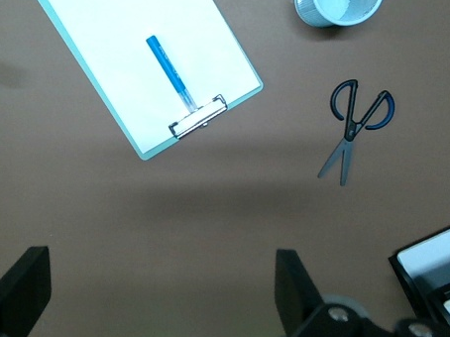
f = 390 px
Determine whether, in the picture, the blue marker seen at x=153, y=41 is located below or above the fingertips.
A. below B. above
B
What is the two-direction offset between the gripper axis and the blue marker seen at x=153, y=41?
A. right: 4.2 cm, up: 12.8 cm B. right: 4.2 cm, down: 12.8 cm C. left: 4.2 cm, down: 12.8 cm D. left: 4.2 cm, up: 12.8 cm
D
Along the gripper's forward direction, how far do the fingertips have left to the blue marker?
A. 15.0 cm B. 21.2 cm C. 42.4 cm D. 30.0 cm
C
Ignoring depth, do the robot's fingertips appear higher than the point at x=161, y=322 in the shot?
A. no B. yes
B
